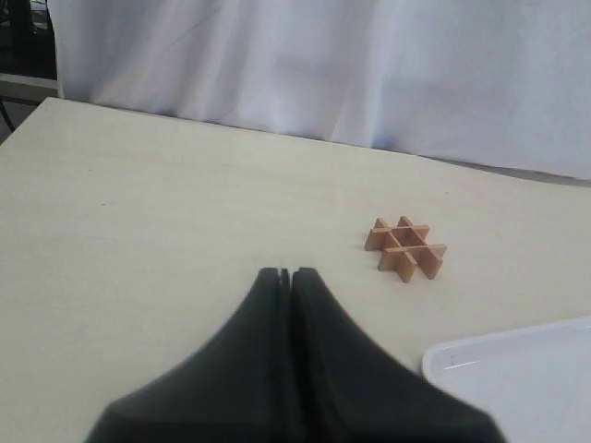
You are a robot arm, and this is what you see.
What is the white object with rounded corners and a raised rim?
A shallow tray
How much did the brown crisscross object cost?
I can't tell its price from the photo.
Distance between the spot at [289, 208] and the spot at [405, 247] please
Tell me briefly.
Somewhere around 13.4 cm.
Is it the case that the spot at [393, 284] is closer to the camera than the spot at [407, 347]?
No
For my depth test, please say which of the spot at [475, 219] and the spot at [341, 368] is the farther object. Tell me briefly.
Farther: the spot at [475, 219]
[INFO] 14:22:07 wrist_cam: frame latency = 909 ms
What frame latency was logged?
The logged frame latency was 909 ms.
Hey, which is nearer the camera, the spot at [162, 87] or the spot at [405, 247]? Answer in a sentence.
That would be the spot at [405, 247].
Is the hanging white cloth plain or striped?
Plain
